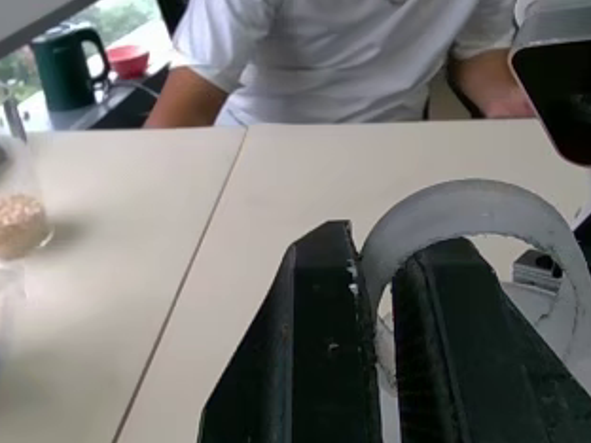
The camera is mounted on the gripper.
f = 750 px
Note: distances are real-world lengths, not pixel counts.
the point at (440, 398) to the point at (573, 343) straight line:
5.8 centimeters
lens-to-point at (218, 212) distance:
60.8 centimeters
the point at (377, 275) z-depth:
8.8 centimeters
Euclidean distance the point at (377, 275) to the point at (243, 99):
101.5 centimeters
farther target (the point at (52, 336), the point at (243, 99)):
the point at (243, 99)
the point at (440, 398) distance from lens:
6.7 centimeters
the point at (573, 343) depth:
11.7 centimeters
